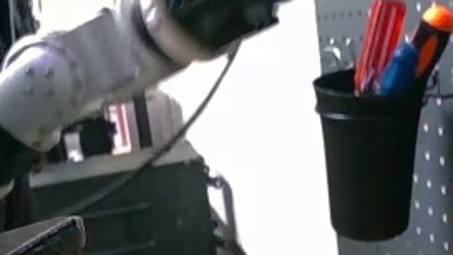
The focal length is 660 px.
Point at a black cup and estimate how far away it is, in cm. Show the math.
Location: (375, 192)
Edges: (326, 155), (414, 155)
Size in pixels = 414 - 326 = 88 px
True size ≈ 6.4 cm
Depth = focal length · true size / size in pixels = 660 · 6.4 / 88 = 48.0 cm
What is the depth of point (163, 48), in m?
0.40
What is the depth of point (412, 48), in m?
0.44
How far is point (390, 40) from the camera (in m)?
0.44
